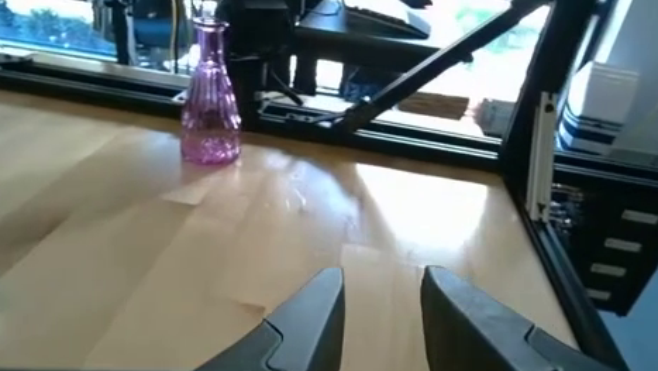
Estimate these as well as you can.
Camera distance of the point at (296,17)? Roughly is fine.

95 centimetres

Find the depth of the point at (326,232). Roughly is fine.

43 centimetres

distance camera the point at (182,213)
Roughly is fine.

42 centimetres

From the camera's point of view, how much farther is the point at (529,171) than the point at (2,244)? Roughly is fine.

19 centimetres

